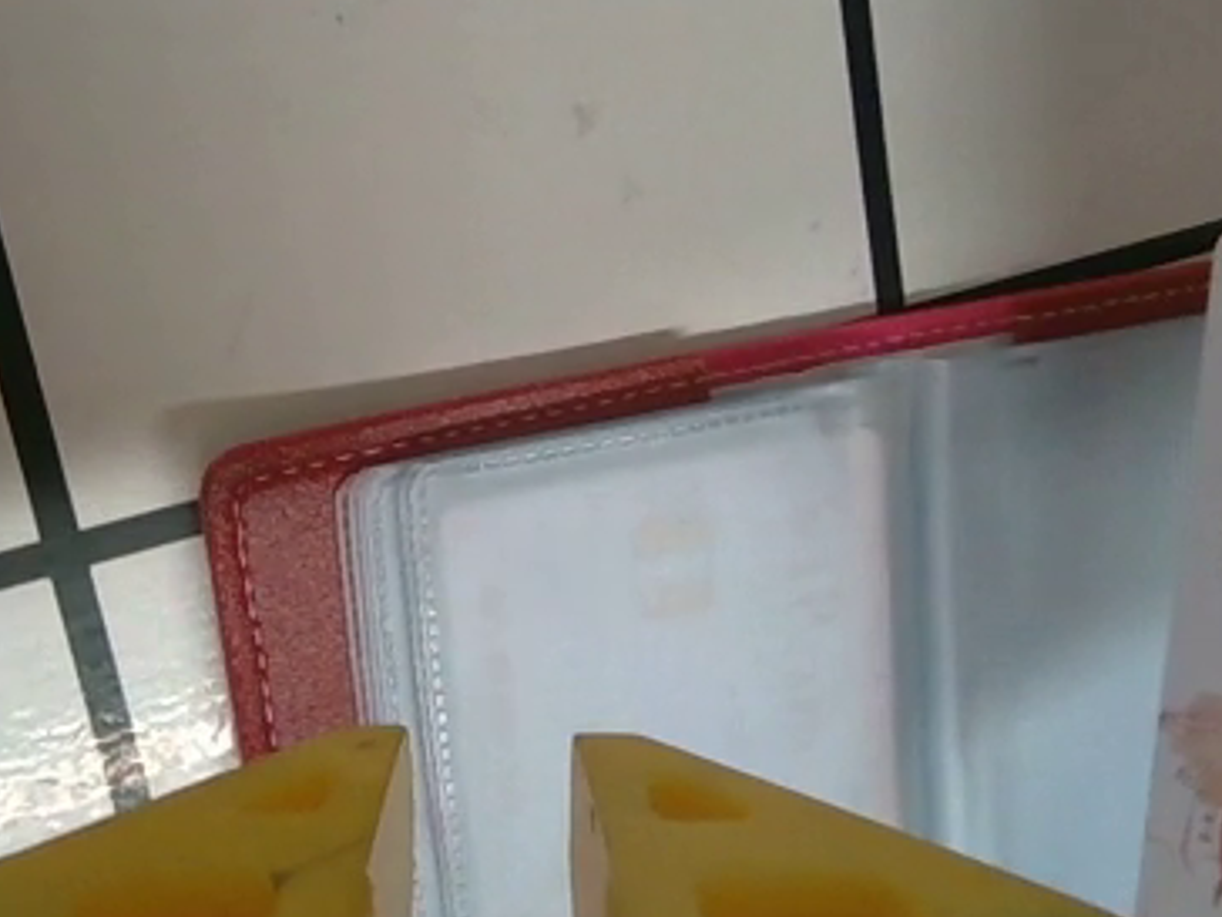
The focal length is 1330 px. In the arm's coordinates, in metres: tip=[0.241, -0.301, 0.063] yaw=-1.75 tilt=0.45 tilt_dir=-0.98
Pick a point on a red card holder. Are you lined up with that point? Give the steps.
Red card holder: at (266, 488)
Where the gripper would land: (340, 576)
Offset right in the image ≈ -0.007 m
Offset up in the image ≈ 0.009 m
Image right, in the arm's axes = (cos(yaw), sin(yaw)) = (cos(-1.75), sin(-1.75)) = (-0.178, -0.984)
Image up, in the arm's axes = (-sin(yaw), cos(yaw)) = (0.984, -0.178)
Move = offset right × image right + offset up × image up = -0.007 × (-0.178, -0.984) + 0.009 × (0.984, -0.178) = (0.010, 0.005) m
New position = tip + move = (0.241, -0.301) + (0.010, 0.005) = (0.251, -0.296) m
Distance to move = √(0.010² + 0.005²) = 0.011 m
Lined up (within 0.02 m)? 0.011 < 0.02, so yes
